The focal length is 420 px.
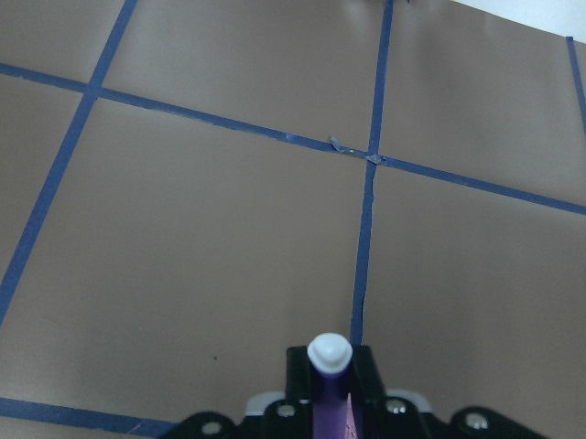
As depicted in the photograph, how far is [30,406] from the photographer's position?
0.261 meters

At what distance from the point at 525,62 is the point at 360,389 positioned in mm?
486

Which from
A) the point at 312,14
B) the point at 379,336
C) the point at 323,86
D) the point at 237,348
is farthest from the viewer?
the point at 312,14

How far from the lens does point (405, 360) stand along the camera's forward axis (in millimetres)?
323

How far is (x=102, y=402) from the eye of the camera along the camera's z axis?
0.888 ft

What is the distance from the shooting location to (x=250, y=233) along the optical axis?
335 mm

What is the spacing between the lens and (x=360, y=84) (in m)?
0.415

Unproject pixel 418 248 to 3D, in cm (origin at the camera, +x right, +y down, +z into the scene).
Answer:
(10.5, 2.3, 36.2)

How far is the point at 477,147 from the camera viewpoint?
0.417m

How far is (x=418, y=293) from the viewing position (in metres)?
0.346

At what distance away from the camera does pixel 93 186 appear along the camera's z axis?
1.056 feet

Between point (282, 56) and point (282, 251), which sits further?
point (282, 56)

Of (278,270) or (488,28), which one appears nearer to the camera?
(278,270)

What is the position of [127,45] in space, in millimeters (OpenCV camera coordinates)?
(-148, -156, 375)

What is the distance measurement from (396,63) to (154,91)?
24.1 cm

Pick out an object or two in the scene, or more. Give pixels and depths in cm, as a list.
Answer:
- purple pen (330, 392): 14.3 cm

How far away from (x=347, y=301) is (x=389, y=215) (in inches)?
3.43

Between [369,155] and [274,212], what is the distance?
0.355 ft
